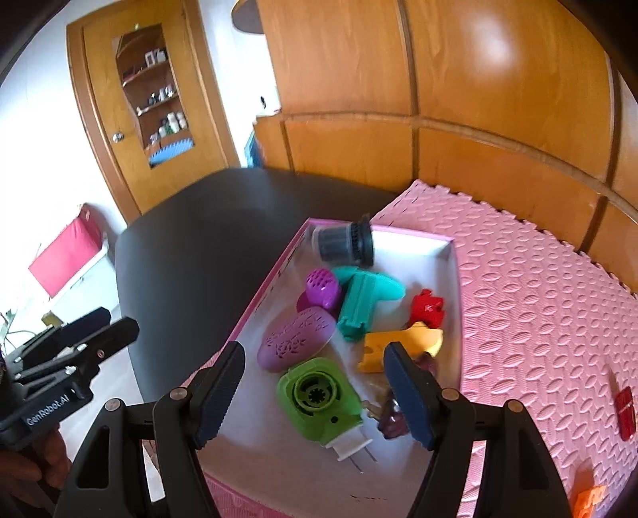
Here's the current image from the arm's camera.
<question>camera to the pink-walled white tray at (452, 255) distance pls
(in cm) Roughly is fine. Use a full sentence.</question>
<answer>The pink-walled white tray at (452, 255) sits 24 cm from the camera.</answer>
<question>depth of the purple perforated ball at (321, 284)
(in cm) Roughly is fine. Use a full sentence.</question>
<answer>Measured from the camera, the purple perforated ball at (321, 284) is 21 cm away.</answer>
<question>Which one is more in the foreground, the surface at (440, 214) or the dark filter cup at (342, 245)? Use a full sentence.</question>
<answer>Weighing the surface at (440, 214) against the dark filter cup at (342, 245) for camera distance, the nearer is the dark filter cup at (342, 245).</answer>
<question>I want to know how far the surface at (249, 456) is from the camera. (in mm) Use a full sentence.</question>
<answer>The surface at (249, 456) appears at a camera distance of 148 mm.</answer>
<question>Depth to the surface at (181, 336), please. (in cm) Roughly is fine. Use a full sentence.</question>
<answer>Looking through the camera, the surface at (181, 336) is about 28 cm away.</answer>
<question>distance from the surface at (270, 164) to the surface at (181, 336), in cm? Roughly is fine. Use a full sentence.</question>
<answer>distance from the surface at (270, 164) to the surface at (181, 336) is roughly 65 cm</answer>
